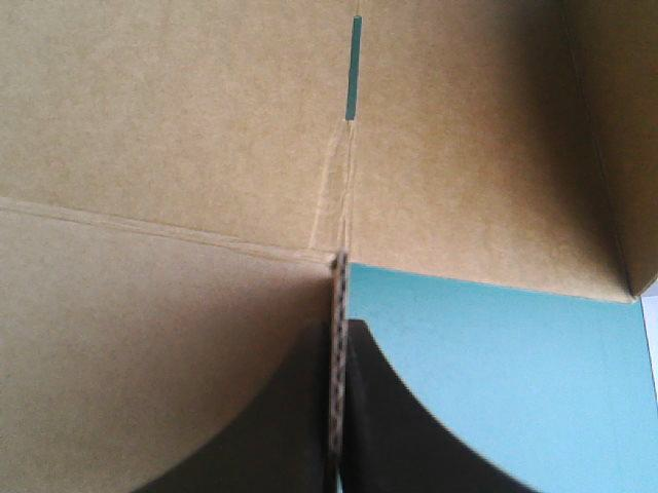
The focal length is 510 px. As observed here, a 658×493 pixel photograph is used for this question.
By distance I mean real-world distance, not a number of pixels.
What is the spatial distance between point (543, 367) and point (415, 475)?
0.32 metres

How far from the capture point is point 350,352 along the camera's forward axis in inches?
3.94

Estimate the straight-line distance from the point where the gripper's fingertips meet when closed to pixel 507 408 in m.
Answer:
0.24

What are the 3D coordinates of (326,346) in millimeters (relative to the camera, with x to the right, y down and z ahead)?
(0, 25, 104)

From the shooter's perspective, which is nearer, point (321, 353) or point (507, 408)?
point (321, 353)

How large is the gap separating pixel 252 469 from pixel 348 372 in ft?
0.11

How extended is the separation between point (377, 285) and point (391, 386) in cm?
20.6

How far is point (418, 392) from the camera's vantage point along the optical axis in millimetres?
292

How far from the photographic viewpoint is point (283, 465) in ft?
0.21

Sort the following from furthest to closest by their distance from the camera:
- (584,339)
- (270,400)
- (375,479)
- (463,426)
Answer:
(584,339) > (463,426) > (270,400) > (375,479)

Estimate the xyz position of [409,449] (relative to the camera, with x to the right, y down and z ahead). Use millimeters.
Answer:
(11, 31, 70)

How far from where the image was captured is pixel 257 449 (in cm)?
6.9

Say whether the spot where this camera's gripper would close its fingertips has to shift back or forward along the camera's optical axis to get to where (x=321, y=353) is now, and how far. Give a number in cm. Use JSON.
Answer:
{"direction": "back", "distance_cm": 2.2}

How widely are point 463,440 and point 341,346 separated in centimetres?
23.4

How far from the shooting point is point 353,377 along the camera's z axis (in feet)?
0.30

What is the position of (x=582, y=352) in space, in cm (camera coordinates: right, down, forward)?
(18.0, 9.2, 36.2)

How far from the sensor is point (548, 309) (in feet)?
1.17

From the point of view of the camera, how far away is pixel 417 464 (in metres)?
0.07

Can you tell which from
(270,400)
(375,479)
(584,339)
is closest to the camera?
(375,479)

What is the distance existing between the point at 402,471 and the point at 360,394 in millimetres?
22

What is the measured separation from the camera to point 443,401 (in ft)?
0.98

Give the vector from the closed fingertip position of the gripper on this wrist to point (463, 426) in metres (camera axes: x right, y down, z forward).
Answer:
(0.078, 0.088, 0.179)

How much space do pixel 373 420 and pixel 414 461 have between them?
0.01m

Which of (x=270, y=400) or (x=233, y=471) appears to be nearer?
(x=233, y=471)

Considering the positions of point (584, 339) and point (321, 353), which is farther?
point (584, 339)

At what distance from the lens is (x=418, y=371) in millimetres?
295
